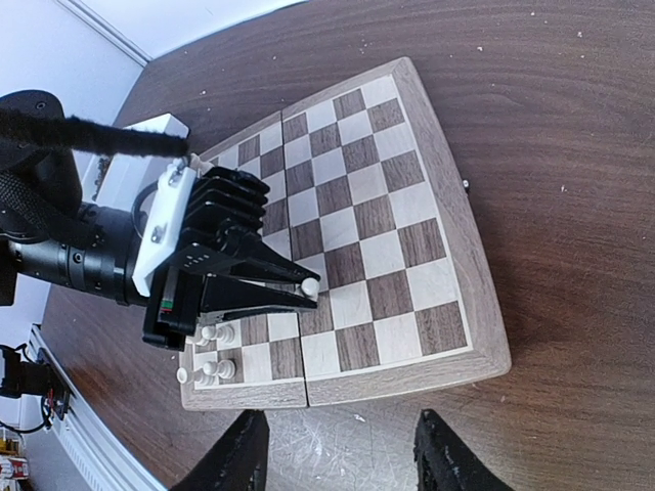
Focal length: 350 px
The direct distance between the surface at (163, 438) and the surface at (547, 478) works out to 37.3 cm.
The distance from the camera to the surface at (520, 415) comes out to 19.0 cm.
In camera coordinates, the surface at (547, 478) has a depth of 16.5 cm.
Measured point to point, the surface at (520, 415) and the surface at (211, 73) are 61.1 cm apart.
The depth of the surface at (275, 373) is 25.5 cm.
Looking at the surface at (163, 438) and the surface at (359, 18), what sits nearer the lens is the surface at (163, 438).
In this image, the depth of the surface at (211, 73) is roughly 51.2 cm.
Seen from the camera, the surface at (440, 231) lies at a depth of 23.4 cm.
